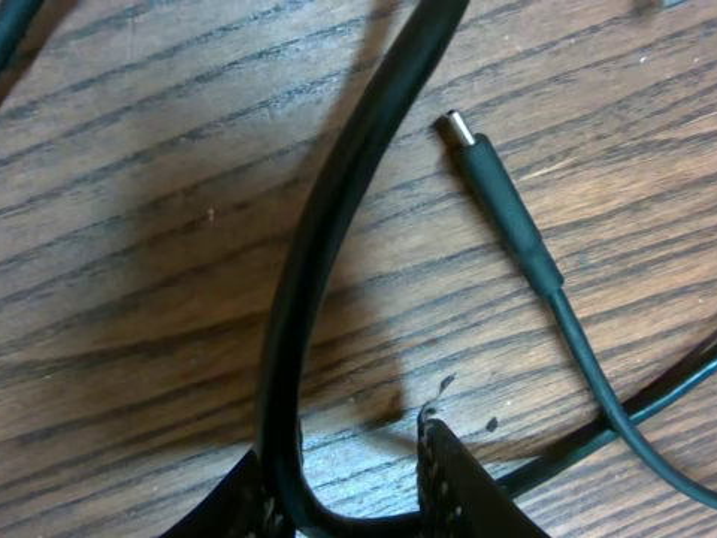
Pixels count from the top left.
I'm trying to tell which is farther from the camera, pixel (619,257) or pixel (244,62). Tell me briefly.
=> Pixel (619,257), by depth.
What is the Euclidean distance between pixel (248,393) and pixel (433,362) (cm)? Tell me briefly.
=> Roughly 3.9 centimeters.
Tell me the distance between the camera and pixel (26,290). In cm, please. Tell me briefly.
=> Maybe 8.7 centimeters.
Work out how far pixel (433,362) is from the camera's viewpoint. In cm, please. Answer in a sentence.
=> The depth is 10.4 centimeters.
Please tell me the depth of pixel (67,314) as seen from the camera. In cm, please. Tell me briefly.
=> 8.9 centimeters.
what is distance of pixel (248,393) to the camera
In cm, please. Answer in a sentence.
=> It's roughly 9.8 centimeters from the lens.
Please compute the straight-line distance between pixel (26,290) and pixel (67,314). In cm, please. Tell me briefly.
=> approx 0.8 centimeters
